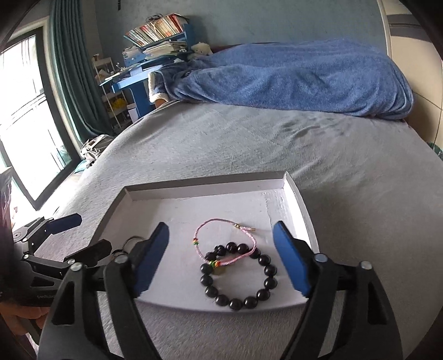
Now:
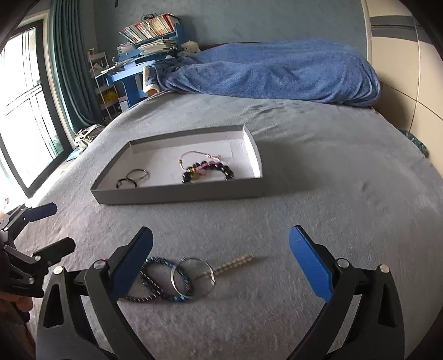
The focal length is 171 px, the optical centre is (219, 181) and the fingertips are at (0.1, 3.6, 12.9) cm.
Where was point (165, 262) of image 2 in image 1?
out of view
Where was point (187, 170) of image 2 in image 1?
[206, 259]
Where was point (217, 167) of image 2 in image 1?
[251, 255]
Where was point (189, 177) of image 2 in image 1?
[210, 277]
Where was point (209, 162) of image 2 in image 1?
[238, 246]
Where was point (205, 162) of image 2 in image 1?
[233, 245]
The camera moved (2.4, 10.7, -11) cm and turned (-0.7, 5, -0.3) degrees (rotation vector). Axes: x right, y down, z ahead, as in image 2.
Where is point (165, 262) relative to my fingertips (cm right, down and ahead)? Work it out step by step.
Same point in image 1: out of view, so can't triangulate
Depth ≈ 17.5 cm
Right of the camera ≈ -6.3 cm
Down from the camera ≈ 9.4 cm
From the fingertips = (right, down, depth) - fingertips = (-6.3, 9.4, 17.5) - (0.1, 3.6, 12.9) = (-6.4, 5.8, 4.6) cm
Between the fingers? no
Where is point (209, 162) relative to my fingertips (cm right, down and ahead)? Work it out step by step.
Same point in image 1: (238, 246)
Lens distortion: small
Corrected for the turn = (238, 246) rotated by (0.7, -5, 0.3) degrees = (223, 243)
Parallax in y = 243 - 162 = 81 px
Pixels from centre = 243 - 181 = 62 px
Depth = (focal length · move down - pixels from centre · move ahead) / parallax = (171 · 10.7 - 62 · (-11)) / 81 = (1829.7 - (-682)) / 81 = 2511.7 / 81 = 31.0 cm
Right of the camera = (x - centre x) · depth / focal length = (209 - 219) · 31.0 / 171 = -1.8 cm
Down from the camera = (y - centre y) · depth / focal length = (162 - 181) · 31.0 / 171 = -3.4 cm
From the fingertips = (right, down, depth) - fingertips = (-1.8, -3.4, 31.0) - (0.1, 3.6, 12.9) = (-1.9, -7.0, 18.1) cm
Between the fingers? no
